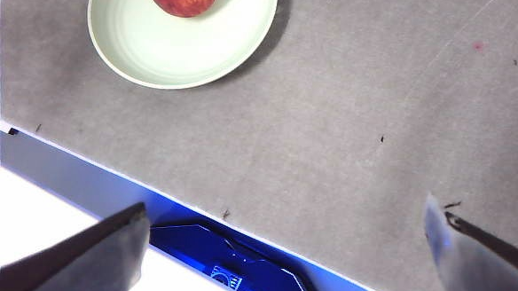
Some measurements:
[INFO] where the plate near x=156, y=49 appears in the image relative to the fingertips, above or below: above
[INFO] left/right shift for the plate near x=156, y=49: left: 14.0 centimetres
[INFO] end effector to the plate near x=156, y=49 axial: 31.1 centimetres
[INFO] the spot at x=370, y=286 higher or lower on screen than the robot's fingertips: lower
